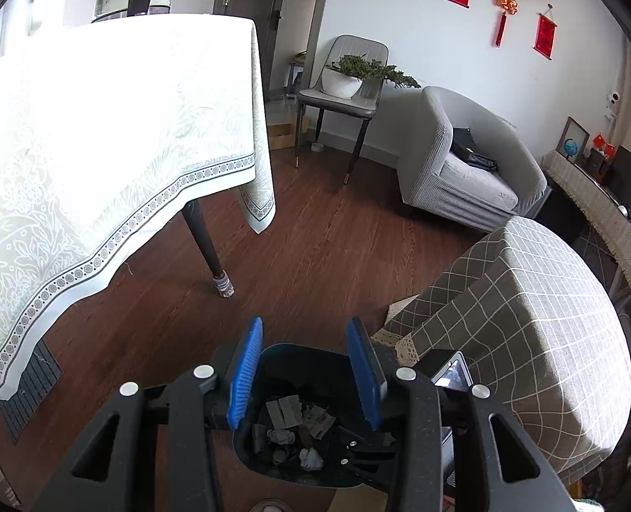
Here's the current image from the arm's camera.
Tell me how far it is between pixel <188, 86> and pixel <228, 412>. (Unit: mm)
about 343 mm
Kindly provide the distance between pixel <258, 157> and pixel <189, 286>. (Unit: mm)
about 513 mm
Is pixel <188, 86> located more distant from the camera compared to pixel <189, 286>?
no
Measure how far pixel <198, 345> and pixel <355, 299> are from each other. (Unit: mm)
about 511 mm
So how far away from us is pixel <366, 299> in this picture? (Unit: mm)
about 864 mm
Camera-to-pixel <228, 412> range? (Unit: mm)
about 66 mm
Pixel <258, 157> or pixel <355, 299>: which one is nearer the camera?
pixel <258, 157>
Pixel <198, 345> — depth? (Unit: mm)
about 638 mm
